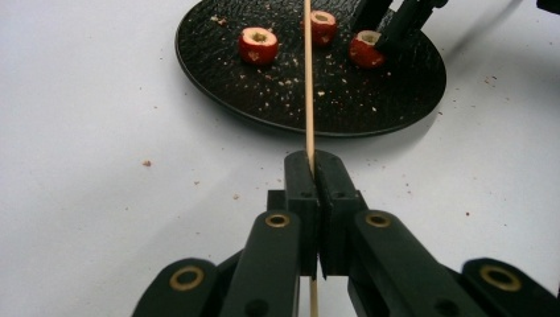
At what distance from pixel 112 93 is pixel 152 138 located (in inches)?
2.12

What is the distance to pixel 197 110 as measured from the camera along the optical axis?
7.76 inches

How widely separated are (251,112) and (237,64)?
0.213 ft

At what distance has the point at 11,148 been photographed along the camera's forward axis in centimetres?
16.4

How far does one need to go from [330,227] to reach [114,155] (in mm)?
145

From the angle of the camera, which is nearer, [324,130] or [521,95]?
[324,130]

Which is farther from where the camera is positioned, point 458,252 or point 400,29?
point 400,29

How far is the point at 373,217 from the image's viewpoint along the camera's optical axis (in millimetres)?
71

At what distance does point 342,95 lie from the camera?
0.21 metres

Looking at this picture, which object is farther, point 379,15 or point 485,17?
point 485,17

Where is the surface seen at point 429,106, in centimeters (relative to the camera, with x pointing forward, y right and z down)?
(19.0, 10.0, -3.5)

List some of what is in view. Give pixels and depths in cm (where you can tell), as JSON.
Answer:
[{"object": "wooden skewer", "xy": [307, 79]}, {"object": "black plate", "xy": [218, 99], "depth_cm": 17.1}]

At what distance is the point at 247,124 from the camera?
0.19 m

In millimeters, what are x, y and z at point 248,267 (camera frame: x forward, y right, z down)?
(56, -6, 21)

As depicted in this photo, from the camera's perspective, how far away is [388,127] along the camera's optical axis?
0.567ft

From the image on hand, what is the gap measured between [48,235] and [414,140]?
0.22m

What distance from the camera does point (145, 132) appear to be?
181mm

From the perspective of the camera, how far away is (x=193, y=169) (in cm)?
16.7
